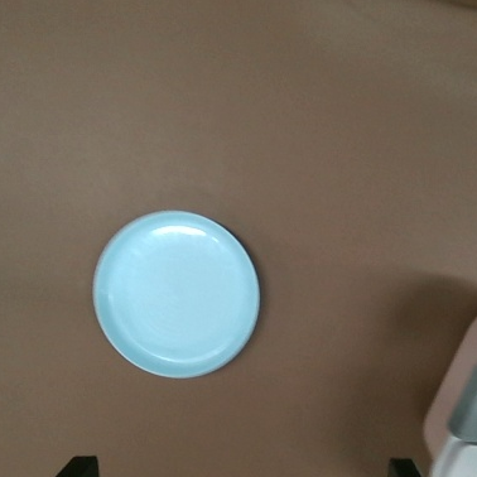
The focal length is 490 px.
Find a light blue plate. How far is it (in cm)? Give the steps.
Pixel: (176, 283)
Edges: (176, 211), (176, 376)
Span in pixels = 376 − 211 = 165 px
True span ≈ 18.7 cm
Distance = focal length × true span ÷ span in pixels = 490 × 18.7 ÷ 165 = 55.5 cm
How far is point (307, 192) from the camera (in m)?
0.543
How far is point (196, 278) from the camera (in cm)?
55.4
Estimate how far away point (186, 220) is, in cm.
54.1
